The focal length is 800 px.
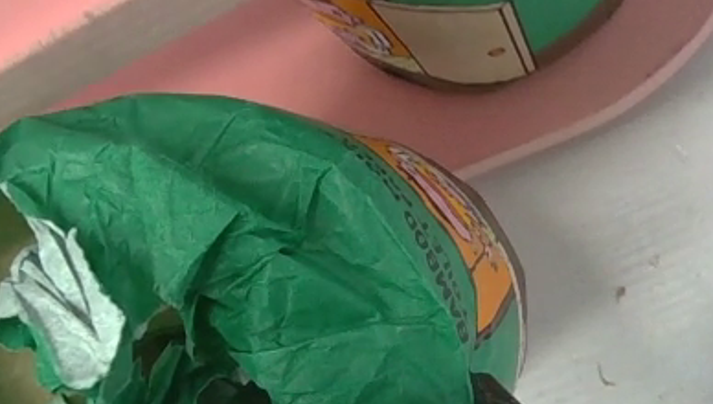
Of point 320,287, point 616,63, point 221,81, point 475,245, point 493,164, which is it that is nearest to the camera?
point 320,287

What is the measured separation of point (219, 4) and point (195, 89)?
0.621 ft

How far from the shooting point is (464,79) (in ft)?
0.789

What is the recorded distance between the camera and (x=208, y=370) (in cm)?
12.4

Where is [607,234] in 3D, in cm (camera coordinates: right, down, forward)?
(8.5, 1.1, 26.6)

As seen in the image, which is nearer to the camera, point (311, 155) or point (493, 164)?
point (311, 155)

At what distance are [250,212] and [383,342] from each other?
2.6cm

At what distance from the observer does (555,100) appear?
0.250 meters

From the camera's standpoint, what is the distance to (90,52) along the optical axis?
11.9cm

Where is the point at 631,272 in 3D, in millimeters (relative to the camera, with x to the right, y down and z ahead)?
(92, 24, 261)

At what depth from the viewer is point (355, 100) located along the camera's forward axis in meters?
0.277

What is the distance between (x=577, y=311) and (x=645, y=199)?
0.143 feet

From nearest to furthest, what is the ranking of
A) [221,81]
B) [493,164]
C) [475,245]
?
[475,245] → [493,164] → [221,81]

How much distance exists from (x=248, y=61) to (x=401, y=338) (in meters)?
0.200

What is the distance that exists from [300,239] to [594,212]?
0.578 feet

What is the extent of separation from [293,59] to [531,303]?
0.119 metres

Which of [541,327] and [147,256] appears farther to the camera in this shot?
[541,327]

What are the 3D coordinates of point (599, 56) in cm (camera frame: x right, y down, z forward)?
(7.4, -4.4, 24.6)

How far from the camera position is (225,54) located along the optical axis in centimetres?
29.9

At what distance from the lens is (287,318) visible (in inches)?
4.38

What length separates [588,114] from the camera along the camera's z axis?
0.809ft

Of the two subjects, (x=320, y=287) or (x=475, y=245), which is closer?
(x=320, y=287)

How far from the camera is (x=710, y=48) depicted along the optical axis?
26.1cm
